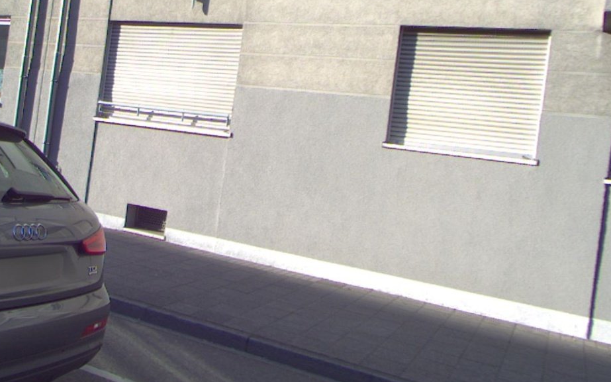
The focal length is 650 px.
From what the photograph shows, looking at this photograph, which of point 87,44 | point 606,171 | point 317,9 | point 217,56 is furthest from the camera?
point 87,44

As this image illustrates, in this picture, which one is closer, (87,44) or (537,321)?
(537,321)

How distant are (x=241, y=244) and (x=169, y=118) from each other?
208cm

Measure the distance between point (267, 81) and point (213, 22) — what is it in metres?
1.17

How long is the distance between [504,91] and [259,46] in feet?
9.75

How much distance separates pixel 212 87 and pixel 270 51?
99 cm

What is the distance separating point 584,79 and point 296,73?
3110 millimetres

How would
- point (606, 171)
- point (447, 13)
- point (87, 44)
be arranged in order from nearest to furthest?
point (606, 171) → point (447, 13) → point (87, 44)

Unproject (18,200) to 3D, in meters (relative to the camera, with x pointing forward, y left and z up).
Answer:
(2.80, 1.30, -0.05)

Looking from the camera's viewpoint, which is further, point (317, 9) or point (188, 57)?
point (188, 57)

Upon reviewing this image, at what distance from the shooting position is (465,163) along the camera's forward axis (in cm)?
761

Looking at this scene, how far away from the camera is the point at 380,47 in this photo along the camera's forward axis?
7950 mm

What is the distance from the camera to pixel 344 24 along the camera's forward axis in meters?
8.12

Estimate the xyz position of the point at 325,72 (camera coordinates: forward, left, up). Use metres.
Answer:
(8.19, -0.23, 1.41)

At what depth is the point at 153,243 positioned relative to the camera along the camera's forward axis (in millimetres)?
8734

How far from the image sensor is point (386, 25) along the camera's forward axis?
791 cm

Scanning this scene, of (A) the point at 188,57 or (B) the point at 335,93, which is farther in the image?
(A) the point at 188,57

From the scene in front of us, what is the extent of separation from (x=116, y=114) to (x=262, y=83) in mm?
2424

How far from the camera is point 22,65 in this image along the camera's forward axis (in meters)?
9.95

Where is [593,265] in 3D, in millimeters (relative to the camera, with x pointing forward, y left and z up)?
(7195, -2781, -686)

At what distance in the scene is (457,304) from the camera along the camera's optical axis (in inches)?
300

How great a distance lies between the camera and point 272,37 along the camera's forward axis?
8.44m

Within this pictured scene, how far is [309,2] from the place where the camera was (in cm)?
826
